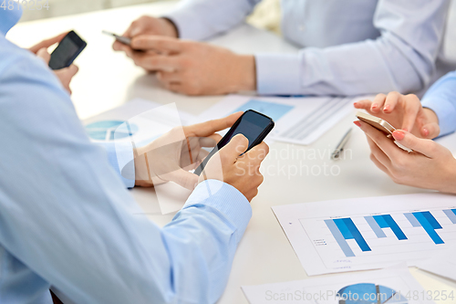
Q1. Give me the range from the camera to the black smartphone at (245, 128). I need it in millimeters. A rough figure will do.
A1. 867 mm

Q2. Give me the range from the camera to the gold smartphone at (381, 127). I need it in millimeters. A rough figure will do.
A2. 892 mm

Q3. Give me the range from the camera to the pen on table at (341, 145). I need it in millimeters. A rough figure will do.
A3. 1025 mm

